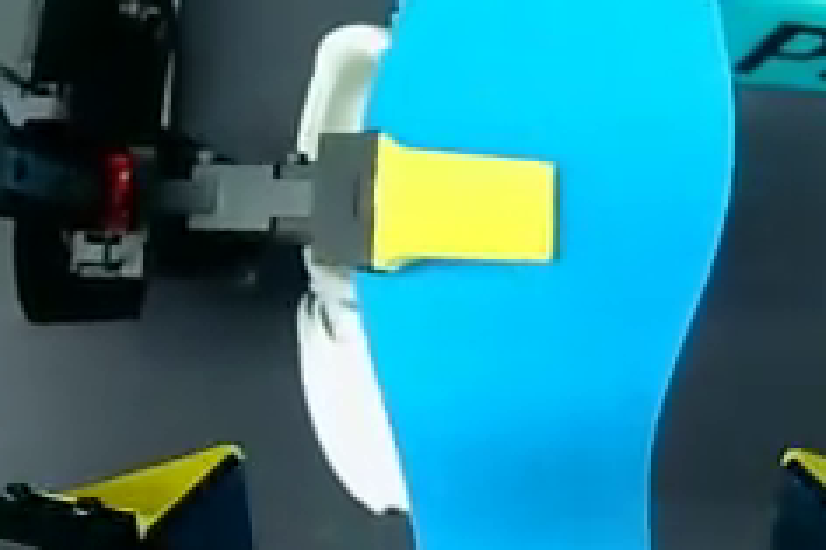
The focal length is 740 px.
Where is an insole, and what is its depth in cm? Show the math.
Position in the image: (561, 22)
Edge pixels: (360, 303), (692, 323)
Apparent size = sqrt((692 - 360)**2 + (323 - 303)**2) = 333 px
Real size ~ 7.6 cm
Depth = focal length * real size / apparent size = 740 * 7.6 / 333 = 16.9 cm
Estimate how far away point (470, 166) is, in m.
0.15
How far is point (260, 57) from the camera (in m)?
0.49
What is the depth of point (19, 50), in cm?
14.1
